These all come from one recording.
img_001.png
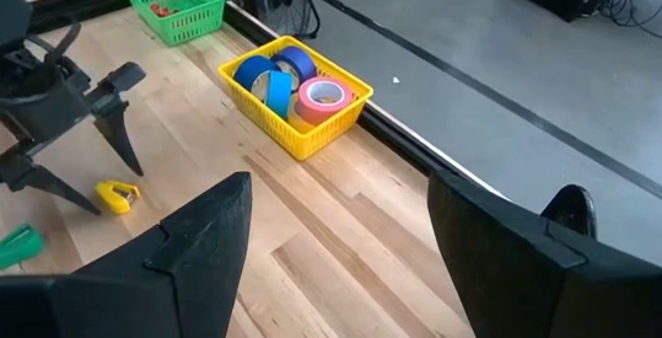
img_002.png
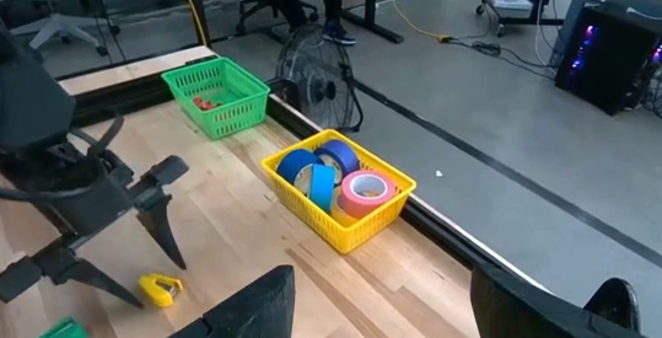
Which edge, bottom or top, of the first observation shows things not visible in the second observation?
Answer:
bottom
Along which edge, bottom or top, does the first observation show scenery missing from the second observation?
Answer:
bottom
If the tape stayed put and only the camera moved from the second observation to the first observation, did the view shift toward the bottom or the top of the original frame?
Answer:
the bottom
